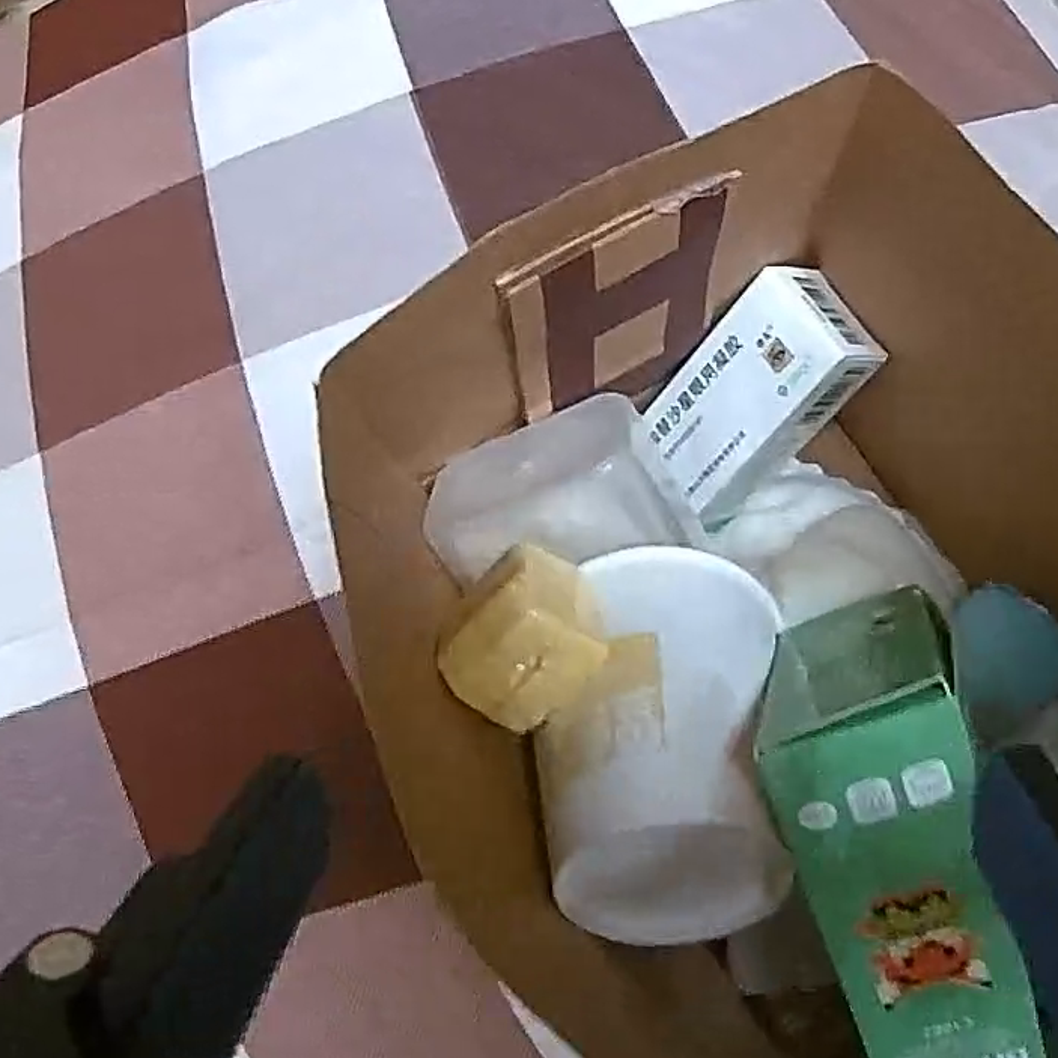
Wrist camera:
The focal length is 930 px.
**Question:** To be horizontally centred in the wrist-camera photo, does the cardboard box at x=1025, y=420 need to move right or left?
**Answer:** Left

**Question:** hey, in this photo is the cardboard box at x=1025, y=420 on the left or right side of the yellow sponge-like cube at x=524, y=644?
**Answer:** Right

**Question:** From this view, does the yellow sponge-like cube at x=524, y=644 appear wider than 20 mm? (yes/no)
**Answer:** Yes

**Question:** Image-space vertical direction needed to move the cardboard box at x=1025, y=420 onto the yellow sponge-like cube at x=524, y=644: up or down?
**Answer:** Down

